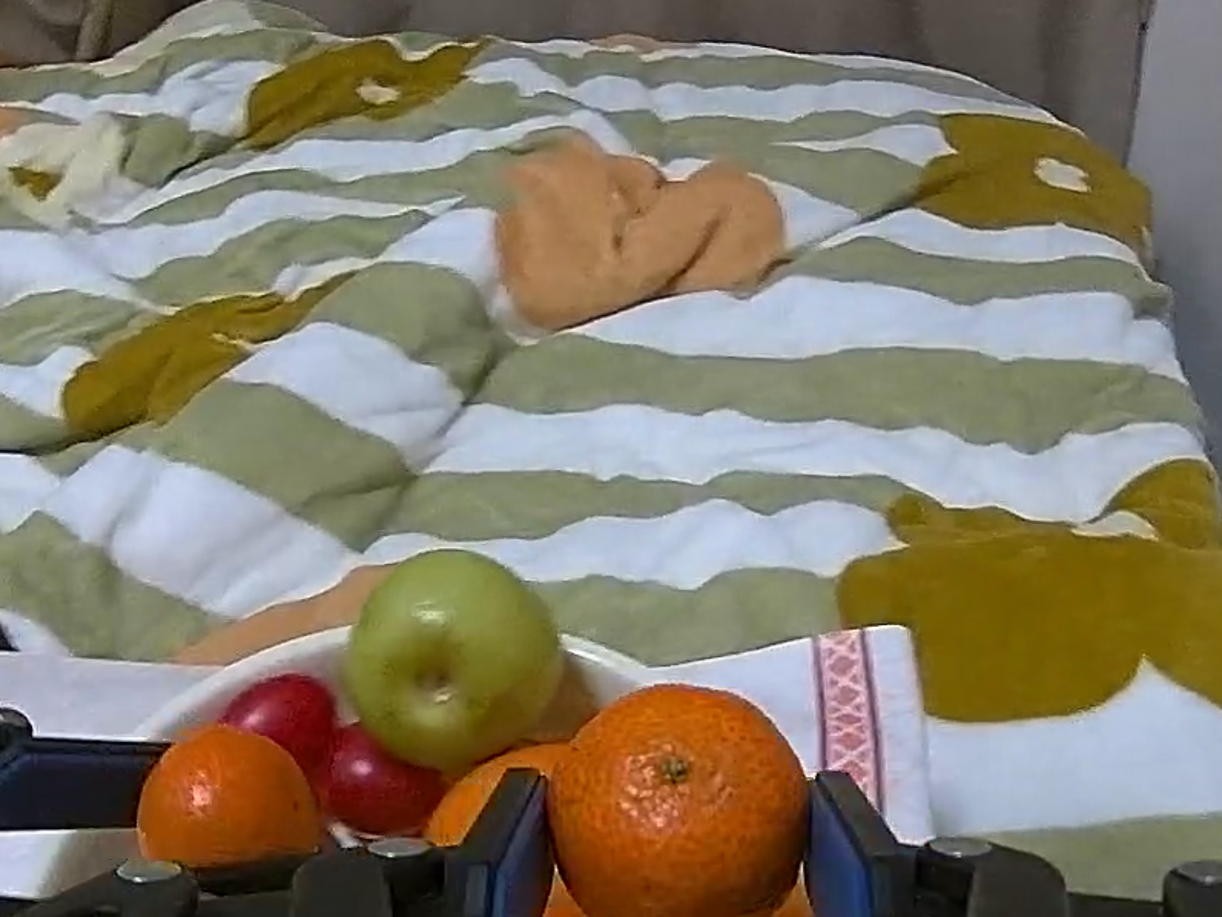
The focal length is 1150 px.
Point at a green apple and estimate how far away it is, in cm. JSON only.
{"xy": [453, 652], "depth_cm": 26.3}
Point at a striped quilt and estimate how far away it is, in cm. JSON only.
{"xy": [129, 354], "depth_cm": 73.3}
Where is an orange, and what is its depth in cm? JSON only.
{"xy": [674, 790], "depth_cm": 12.7}
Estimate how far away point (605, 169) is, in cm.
86.5
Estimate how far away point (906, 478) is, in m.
0.668
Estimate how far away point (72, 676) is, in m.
0.367
